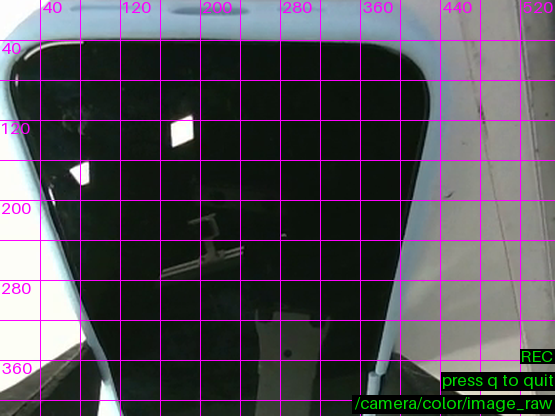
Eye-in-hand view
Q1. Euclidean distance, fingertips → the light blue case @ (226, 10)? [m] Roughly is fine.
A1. 0.09 meters.

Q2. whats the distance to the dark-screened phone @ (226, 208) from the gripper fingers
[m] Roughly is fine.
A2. 0.06 meters.

